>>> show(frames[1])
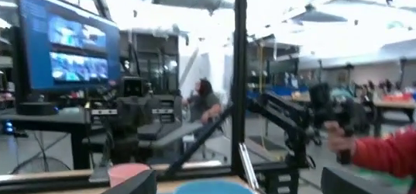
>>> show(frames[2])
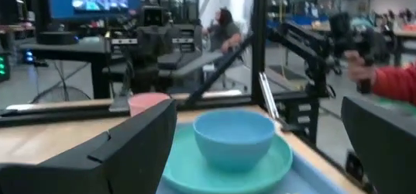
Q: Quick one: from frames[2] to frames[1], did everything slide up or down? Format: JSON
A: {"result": "down"}
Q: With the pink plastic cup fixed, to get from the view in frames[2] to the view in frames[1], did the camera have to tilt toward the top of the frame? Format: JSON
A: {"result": "yes"}
